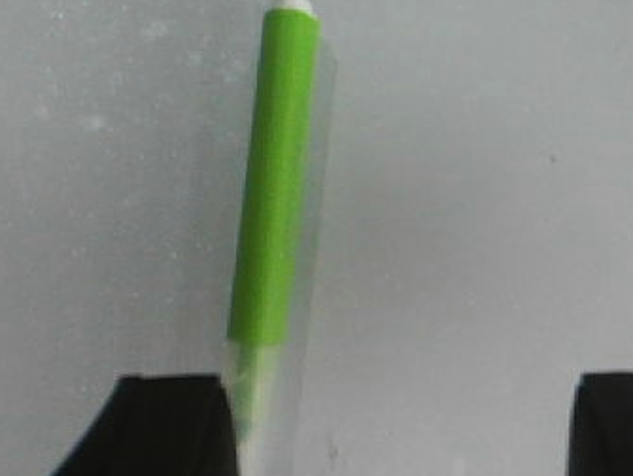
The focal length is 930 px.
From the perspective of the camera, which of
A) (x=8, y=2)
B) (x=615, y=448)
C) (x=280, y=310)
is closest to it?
(x=615, y=448)

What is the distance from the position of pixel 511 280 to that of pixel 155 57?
123mm

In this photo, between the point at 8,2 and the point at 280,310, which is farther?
the point at 8,2

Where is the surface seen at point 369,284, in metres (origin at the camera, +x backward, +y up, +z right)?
(-0.267, -0.013, 0.015)

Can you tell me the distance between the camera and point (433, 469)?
0.854 feet

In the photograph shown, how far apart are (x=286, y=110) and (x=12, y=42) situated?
8.4cm

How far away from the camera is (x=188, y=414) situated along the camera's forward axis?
10.5 centimetres

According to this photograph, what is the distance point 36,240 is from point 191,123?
0.180 ft

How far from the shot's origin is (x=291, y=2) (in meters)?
0.276

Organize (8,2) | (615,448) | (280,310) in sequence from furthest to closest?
(8,2)
(280,310)
(615,448)

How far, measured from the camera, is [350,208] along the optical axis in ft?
0.884

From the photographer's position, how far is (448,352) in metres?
0.264

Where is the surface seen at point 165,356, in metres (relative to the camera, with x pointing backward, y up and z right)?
(-0.267, -0.033, -0.042)

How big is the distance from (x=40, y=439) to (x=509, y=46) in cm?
17.4

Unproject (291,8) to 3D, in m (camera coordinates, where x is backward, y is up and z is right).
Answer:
(-0.270, 0.067, -0.007)

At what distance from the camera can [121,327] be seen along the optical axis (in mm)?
268

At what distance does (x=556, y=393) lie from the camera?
0.261m

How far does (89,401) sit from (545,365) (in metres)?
0.128

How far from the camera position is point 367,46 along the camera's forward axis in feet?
0.901

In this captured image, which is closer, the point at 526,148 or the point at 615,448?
the point at 615,448

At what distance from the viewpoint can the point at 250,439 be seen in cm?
26.3
